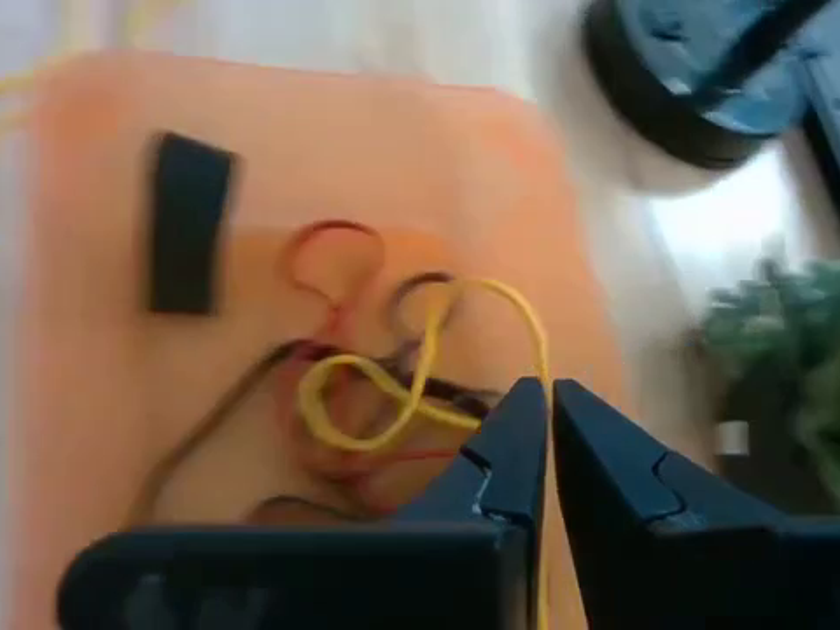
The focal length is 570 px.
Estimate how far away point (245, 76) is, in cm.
14.4
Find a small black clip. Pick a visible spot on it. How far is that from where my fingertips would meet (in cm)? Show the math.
Where the fingertips would meet: pixel (561, 408), depth ≈ 10.9 cm
Small black clip: pixel (188, 223), depth ≈ 14.6 cm
Forward = object depth − fingertip depth = 14.6 − 10.9 = 3.7 cm
Right of the fingertips ≈ -9.3 cm
Down from the fingertips ≈ -4.1 cm
Straight-line distance = √(forward² + right² + down²) = √(3.7² + (-9.3)² + (-4.1)²) = 10.8 cm
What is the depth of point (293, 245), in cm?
19.5
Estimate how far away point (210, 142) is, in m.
0.151
